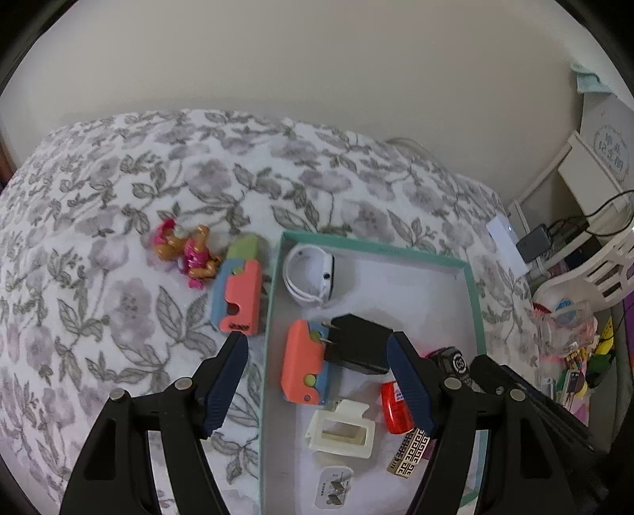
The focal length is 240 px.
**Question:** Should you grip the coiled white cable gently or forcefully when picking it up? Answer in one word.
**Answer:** Gently

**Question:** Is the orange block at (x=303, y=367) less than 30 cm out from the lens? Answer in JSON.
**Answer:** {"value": true}

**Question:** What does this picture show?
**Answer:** Your dark gripper reaches over a floral-covered surface with a teal-rimmed white box holding a cable, a black adapter and other small items, with colorful blocks and a small toy figure beside it.

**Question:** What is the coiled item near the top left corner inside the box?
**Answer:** A white cable

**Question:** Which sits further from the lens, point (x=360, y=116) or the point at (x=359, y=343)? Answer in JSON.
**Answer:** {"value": "point (x=360, y=116)"}

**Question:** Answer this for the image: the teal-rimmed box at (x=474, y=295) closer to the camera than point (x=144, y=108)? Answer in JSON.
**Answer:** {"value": true}

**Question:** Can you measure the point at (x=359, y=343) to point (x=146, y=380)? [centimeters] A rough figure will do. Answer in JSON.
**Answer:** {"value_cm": 19}

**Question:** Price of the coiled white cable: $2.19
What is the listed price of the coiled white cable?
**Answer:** The listed price is $2.19.

